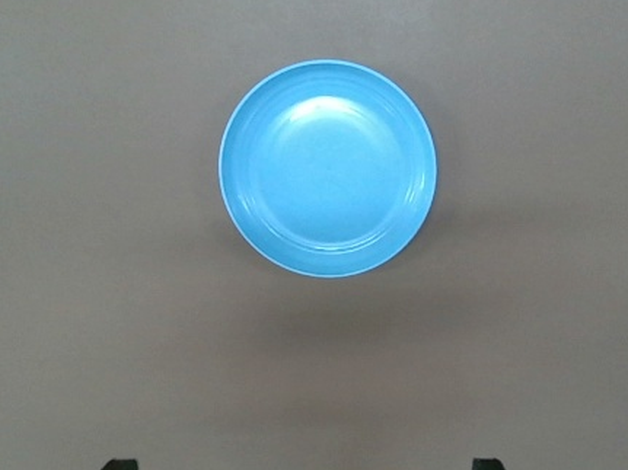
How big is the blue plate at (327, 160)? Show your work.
Actual size ~ 19.6 cm
Opposite edges: (250, 91), (404, 244)
Size in the image = sqrt((404 - 250)**2 + (244 - 91)**2) = 217 px
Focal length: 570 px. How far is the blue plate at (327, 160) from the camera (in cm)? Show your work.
Depth = focal length * actual size / size in the image = 570 * 19.6 / 217 = 51.5 cm
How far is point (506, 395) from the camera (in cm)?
58.9
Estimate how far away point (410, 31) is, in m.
0.500
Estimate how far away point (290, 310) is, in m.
0.573
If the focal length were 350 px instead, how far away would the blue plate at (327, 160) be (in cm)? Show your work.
Depth = focal length * actual size / size in the image = 350 * 19.6 / 217 = 31.6 cm
